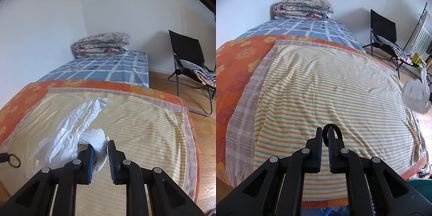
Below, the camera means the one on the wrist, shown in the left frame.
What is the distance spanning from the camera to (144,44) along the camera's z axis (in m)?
1.310

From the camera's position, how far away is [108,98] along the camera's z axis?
38.1 cm

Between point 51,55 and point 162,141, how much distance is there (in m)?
1.263

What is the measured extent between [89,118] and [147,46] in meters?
1.671

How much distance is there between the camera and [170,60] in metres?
1.291

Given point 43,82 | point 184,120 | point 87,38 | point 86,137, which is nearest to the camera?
point 86,137

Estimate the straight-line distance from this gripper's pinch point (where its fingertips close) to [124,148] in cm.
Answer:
12.7

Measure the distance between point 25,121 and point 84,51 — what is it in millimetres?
1218

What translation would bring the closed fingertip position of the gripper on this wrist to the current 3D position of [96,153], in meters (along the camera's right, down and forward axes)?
(-0.004, 0.005, -0.020)

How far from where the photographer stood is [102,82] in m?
0.519

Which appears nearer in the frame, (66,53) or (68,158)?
(68,158)

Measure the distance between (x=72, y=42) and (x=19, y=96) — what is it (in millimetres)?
1060

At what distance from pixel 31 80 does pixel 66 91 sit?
67.1 centimetres

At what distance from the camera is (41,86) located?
1.998ft

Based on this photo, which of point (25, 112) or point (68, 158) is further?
point (25, 112)

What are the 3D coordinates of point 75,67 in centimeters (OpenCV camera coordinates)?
(-31.1, -40.6, 91.3)

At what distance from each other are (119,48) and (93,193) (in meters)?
1.339

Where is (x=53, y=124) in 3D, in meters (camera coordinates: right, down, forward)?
(-0.178, 0.051, 0.300)

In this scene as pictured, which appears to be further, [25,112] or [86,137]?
[25,112]

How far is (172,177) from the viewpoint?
161 millimetres

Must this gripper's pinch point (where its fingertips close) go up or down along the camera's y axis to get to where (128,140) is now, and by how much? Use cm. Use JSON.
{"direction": "down", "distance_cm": 3.6}

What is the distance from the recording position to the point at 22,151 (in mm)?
214

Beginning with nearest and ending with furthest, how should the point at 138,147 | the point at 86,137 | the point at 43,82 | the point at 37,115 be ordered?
the point at 86,137, the point at 138,147, the point at 37,115, the point at 43,82

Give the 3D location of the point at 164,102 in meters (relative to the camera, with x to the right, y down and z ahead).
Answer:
(0.222, -0.024, 0.355)

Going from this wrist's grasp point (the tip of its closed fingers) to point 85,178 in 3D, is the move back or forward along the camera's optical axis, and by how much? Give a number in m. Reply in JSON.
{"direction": "back", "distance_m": 0.064}

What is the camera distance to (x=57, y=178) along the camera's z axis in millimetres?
56

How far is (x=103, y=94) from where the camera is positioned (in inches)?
15.95
